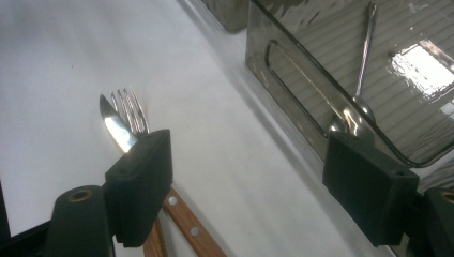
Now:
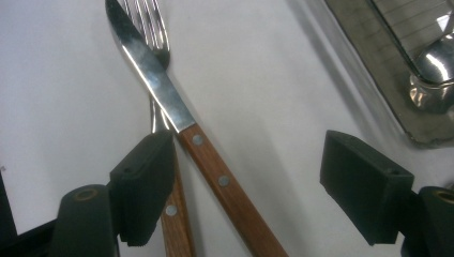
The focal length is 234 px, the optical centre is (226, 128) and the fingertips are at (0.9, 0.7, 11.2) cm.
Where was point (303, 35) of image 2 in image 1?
[249, 110]
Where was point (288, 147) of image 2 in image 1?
[246, 198]
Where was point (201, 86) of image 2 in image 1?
[175, 157]
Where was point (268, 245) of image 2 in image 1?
out of view
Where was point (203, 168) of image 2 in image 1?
[179, 223]
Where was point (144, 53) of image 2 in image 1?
[129, 138]
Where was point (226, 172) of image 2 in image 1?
[197, 224]
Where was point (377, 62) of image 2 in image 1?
[306, 124]
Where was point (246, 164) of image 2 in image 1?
[214, 215]
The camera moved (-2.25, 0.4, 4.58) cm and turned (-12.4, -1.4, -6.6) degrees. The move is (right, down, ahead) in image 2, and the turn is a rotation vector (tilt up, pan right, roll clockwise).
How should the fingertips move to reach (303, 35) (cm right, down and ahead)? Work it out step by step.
Match in image 1: (249, 110)
Lens distortion: small
Corrected for the turn = (249, 110) rotated by (12.4, 1.4, 6.6) degrees = (261, 61)
Disparity in x = 261 - 303 = -42 px
Pixels from centre = 261 - 226 = 35 px
Depth = (focal length × move right - pixels from centre × move ahead) / disparity = (234 × (-2.25) - 35 × 4.58) / (-42) = (-526.5 - 160.3) / (-42) = -686.8 / (-42) = 16.4 cm
Right of the camera = (x - centre x) × depth / focal length = (303 - 226) × 16.4 / 234 = 5.4 cm
Down from the camera = (y - centre y) × depth / focal length = (35 - 128) × 16.4 / 234 = -6.5 cm
From the fingertips = (right, down, depth) - fingertips = (5.4, -6.5, 16.4) - (0.9, 0.7, 11.2) = (4.5, -7.2, 5.2) cm
Between the fingers? no
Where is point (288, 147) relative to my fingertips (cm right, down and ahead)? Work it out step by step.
Match in image 1: (246, 198)
Lens distortion: small
Corrected for the turn = (246, 198) rotated by (12.4, 1.4, 6.6) degrees = (246, 148)
Disparity in x = 246 - 288 = -42 px
Pixels from centre = 246 - 226 = 20 px
Depth = (focal length × move right - pixels from centre × move ahead) / disparity = (234 × (-2.25) - 20 × 4.58) / (-42) = (-526.5 - 91.6) / (-42) = -618.1 / (-42) = 14.7 cm
Right of the camera = (x - centre x) × depth / focal length = (288 - 226) × 14.7 / 234 = 3.9 cm
Down from the camera = (y - centre y) × depth / focal length = (147 - 128) × 14.7 / 234 = 1.2 cm
From the fingertips = (right, down, depth) - fingertips = (3.9, 1.2, 14.7) - (0.9, 0.7, 11.2) = (3.0, 0.5, 3.5) cm
Between the fingers? no
